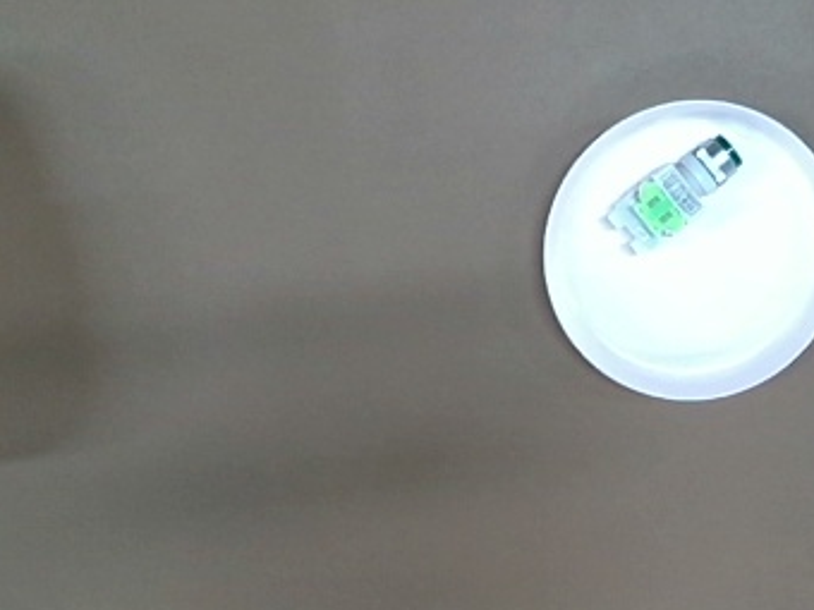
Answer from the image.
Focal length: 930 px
Input: Range to the white plate @ (702, 316)?
Output: Roughly 59.1 centimeters.
Input: Let's figure out how wide the small component @ (664, 202) is.
Output: roughly 3.7 centimeters
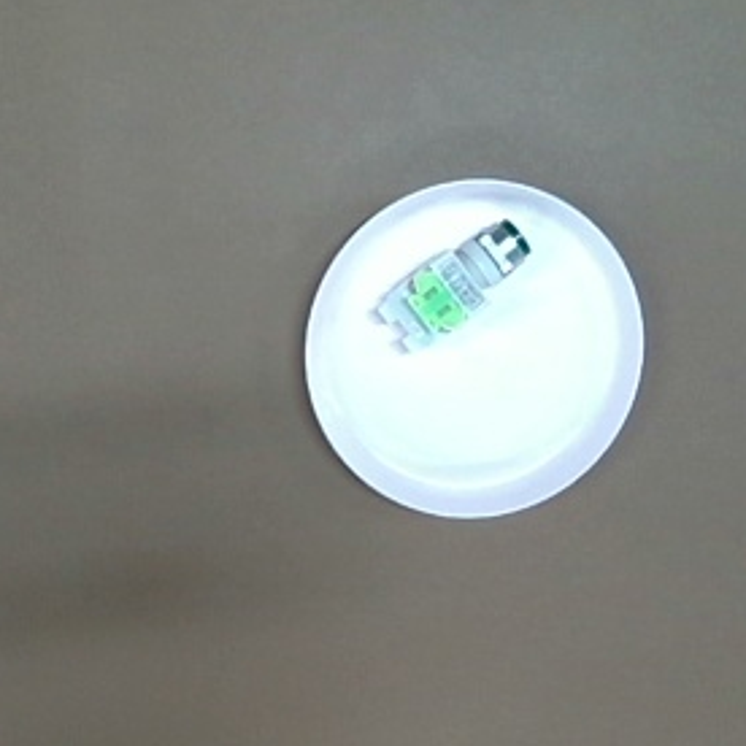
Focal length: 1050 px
Input: Range to the small component @ (431, 304)?
Output: Roughly 55.1 centimeters.
Input: Let's figure out how wide the white plate @ (479, 425) is.
Output: roughly 18.3 centimeters
